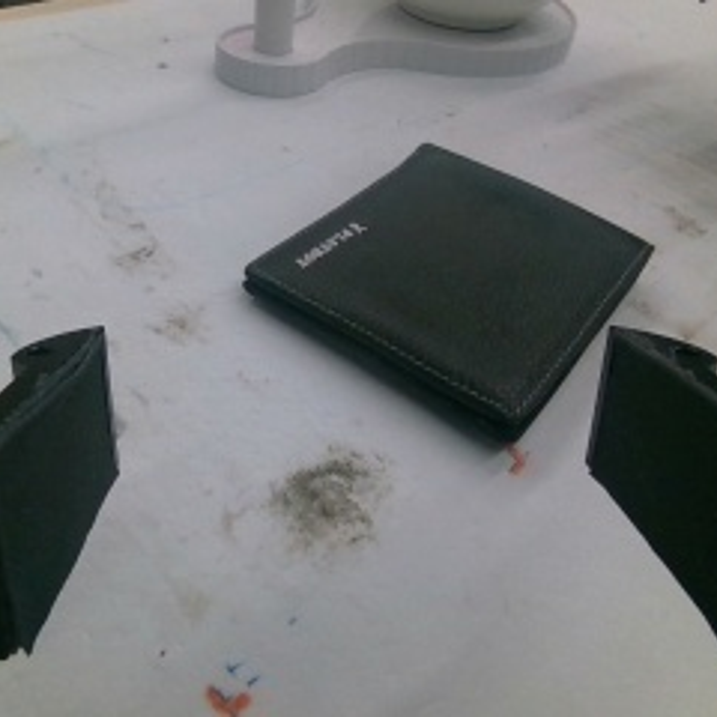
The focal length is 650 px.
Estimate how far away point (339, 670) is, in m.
0.14
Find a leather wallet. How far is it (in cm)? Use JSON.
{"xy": [461, 273], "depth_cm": 21.4}
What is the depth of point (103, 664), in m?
0.14
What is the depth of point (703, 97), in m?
0.37
